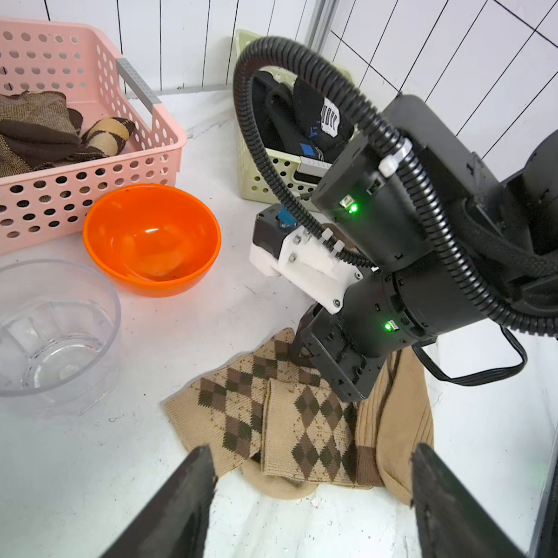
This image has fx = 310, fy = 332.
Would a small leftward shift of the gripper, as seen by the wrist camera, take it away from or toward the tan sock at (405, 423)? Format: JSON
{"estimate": "away from"}
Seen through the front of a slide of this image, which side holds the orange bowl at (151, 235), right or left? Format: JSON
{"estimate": "left"}
